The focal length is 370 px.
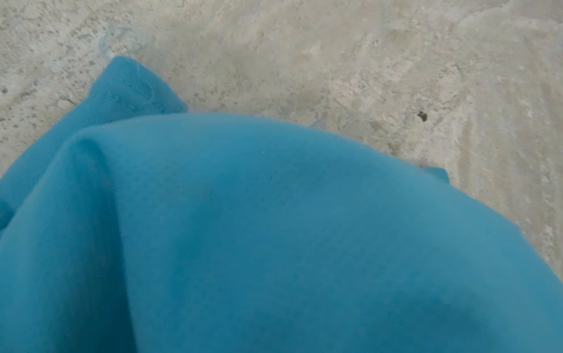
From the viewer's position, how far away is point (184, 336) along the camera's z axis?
6.2 cm

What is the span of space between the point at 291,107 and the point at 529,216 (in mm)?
133

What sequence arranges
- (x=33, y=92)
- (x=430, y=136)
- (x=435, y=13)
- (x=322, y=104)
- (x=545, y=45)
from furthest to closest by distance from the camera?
(x=545, y=45) → (x=435, y=13) → (x=430, y=136) → (x=322, y=104) → (x=33, y=92)

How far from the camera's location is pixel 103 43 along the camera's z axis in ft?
0.48

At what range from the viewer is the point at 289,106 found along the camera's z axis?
6.93 inches

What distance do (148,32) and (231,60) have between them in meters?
0.04

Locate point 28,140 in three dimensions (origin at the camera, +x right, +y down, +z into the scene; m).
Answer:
(-0.097, -0.012, 0.127)

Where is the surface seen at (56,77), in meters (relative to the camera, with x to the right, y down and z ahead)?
(-0.091, -0.037, 0.135)

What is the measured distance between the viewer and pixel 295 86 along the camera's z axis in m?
0.18

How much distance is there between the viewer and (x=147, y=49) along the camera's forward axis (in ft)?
0.50

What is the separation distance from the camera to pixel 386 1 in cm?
21.3

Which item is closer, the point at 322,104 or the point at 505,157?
the point at 322,104

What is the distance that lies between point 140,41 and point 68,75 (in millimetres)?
34

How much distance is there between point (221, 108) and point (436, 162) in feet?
0.36

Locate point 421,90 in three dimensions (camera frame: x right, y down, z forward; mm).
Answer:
(70, -42, 209)

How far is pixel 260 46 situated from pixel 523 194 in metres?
0.15

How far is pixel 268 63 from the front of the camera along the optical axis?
0.18m

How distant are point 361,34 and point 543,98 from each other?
0.12m

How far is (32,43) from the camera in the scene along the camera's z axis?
134mm

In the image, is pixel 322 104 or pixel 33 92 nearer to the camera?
pixel 33 92

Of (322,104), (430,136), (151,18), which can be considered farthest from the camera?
(430,136)

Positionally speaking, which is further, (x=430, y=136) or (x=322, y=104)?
(x=430, y=136)

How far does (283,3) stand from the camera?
0.611ft
